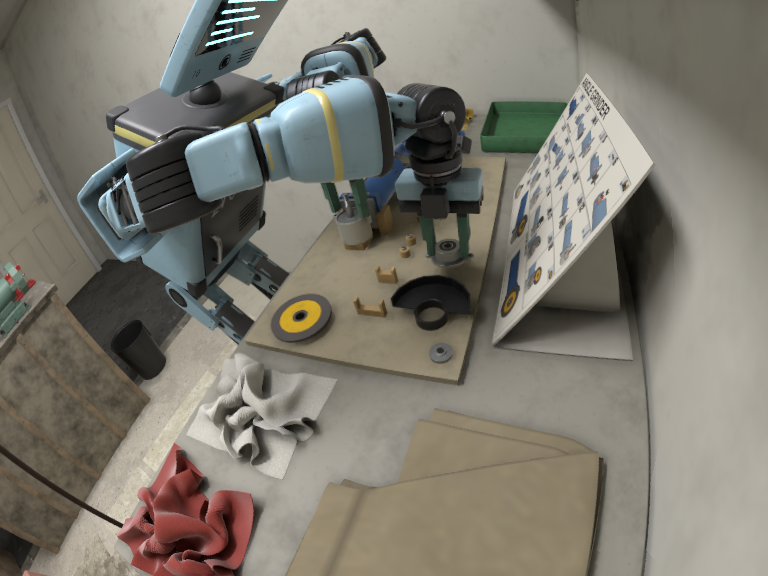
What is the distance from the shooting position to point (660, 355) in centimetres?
34.2

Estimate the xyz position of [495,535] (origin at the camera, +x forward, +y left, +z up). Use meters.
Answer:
(0.272, -0.101, -0.224)

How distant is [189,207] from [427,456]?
1.153ft

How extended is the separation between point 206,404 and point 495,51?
128.2 centimetres

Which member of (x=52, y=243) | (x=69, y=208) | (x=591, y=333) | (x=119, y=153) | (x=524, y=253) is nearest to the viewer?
(x=591, y=333)

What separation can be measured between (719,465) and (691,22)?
0.383m

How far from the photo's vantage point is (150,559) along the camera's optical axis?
0.302 metres

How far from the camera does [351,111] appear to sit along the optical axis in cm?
32.6

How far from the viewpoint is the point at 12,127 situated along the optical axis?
188.8 cm

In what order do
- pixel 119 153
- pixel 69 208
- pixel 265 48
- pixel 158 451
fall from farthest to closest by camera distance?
pixel 69 208
pixel 158 451
pixel 265 48
pixel 119 153

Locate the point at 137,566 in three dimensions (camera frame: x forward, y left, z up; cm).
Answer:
(28.7, 30.0, -33.9)

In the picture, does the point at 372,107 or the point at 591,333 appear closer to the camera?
the point at 372,107

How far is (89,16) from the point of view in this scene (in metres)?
1.271

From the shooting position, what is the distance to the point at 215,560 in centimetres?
29.0

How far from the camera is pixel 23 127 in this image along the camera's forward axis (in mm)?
2051

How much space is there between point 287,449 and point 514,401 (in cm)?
27.9

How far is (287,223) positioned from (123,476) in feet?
5.171

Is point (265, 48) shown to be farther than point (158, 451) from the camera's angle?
No

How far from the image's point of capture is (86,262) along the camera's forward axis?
2912mm

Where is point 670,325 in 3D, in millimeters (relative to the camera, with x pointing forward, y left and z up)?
(322, -317, -41)

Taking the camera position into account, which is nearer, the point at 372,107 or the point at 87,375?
the point at 372,107

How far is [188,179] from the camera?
1.067 ft

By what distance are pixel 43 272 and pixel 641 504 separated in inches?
163.03
